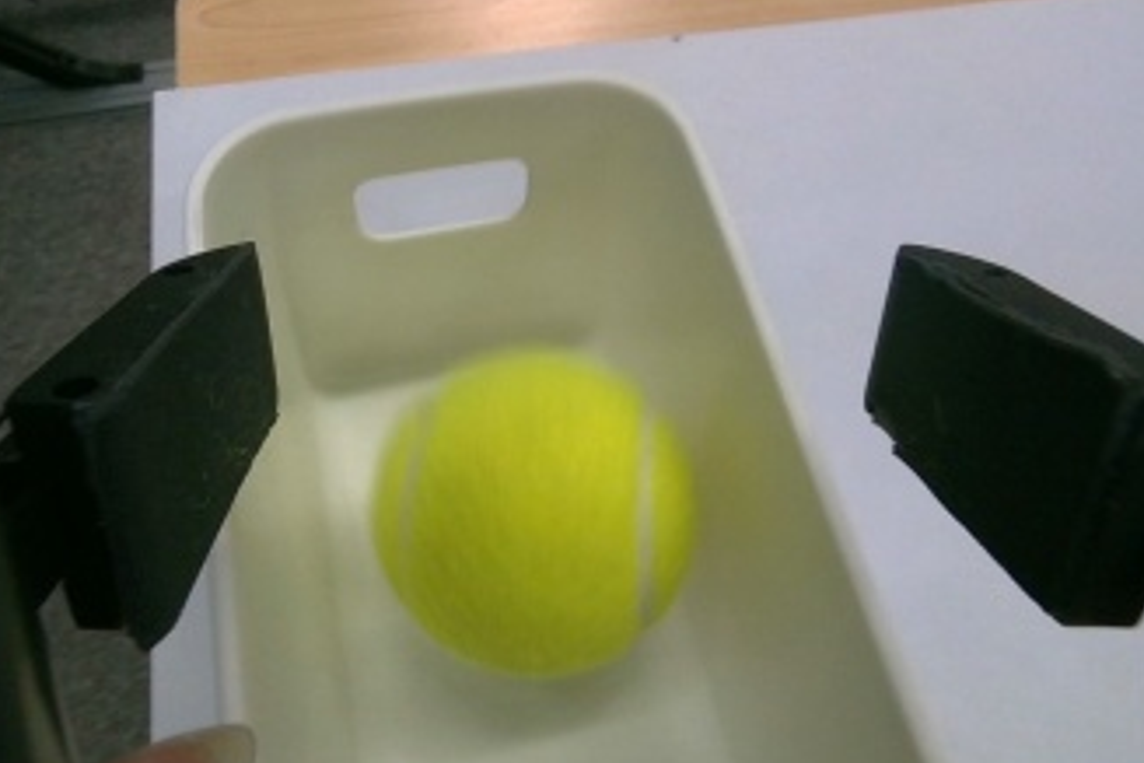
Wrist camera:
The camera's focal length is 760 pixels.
Tell me how wide the yellow felt tennis ball is. (Unit: mm)
Answer: Approximately 68 mm.
Estimate how far from the lens the yellow felt tennis ball is. (Unit: mm)
Answer: Approximately 150 mm.
